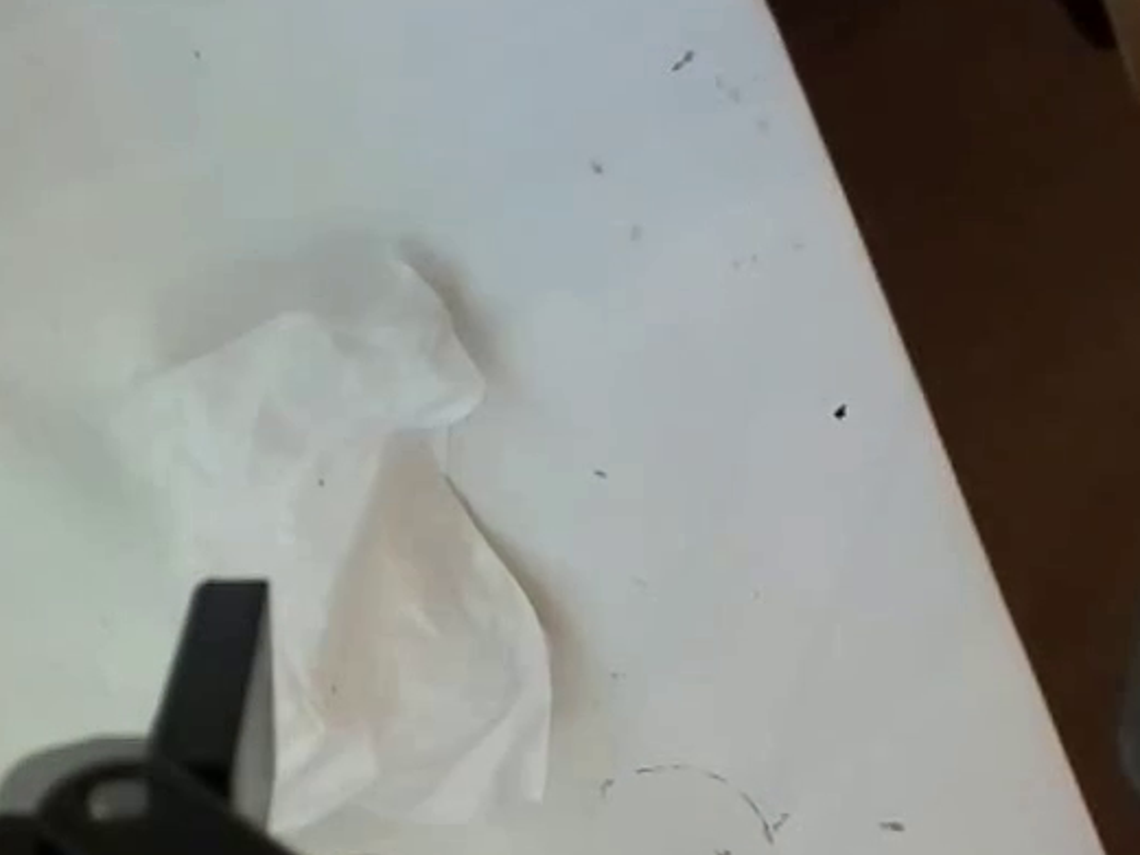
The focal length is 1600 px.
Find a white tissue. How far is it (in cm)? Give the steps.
Location: (285, 429)
Edge pixels: (267, 323), (461, 820)
Size in the image = √((461 − 267)² + (820 − 323)²) = 534 px
Actual size ≈ 15.2 cm
Depth = focal length × actual size ÷ size in the image = 1600 × 15.2 ÷ 534 = 45.5 cm
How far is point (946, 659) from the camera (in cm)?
49.0
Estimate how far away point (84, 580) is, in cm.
45.7
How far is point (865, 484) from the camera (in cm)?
47.6
